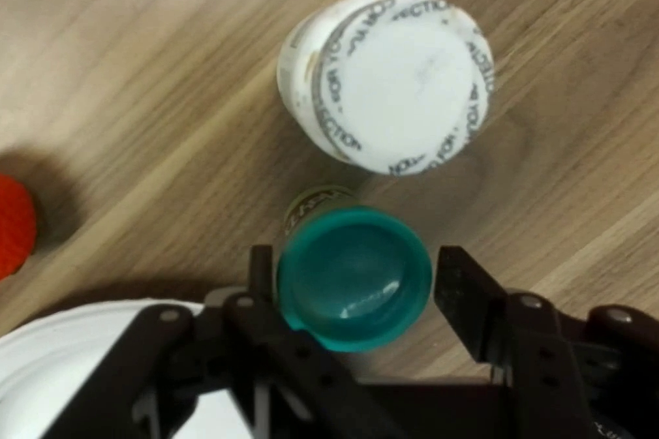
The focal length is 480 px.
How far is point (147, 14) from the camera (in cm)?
17.5
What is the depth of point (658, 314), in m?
0.233
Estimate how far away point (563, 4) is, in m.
0.183
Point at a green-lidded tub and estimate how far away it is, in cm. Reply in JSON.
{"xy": [353, 282], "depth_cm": 16.0}
